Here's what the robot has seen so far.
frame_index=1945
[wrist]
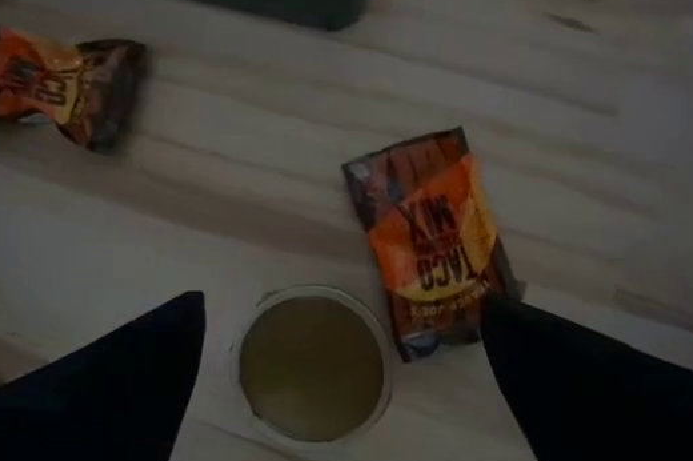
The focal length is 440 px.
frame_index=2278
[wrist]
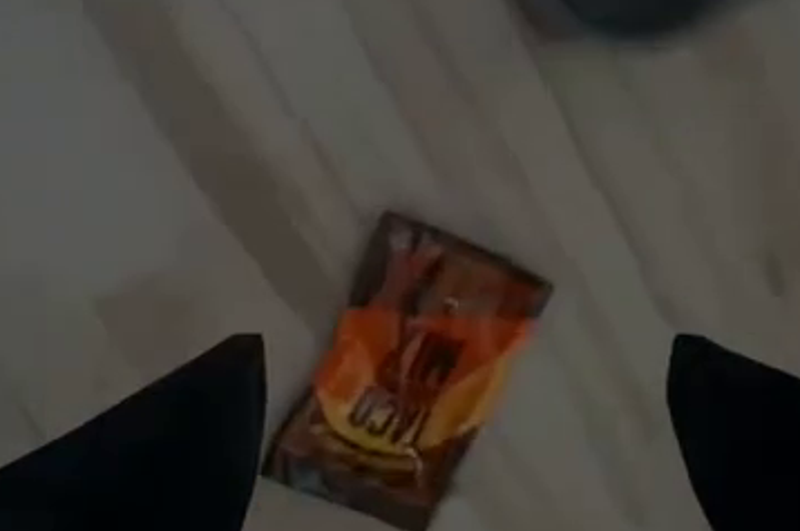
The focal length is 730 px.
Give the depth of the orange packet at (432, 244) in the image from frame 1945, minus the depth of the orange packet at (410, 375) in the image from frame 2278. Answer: -49 millimetres
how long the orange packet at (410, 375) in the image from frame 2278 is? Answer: 123 millimetres
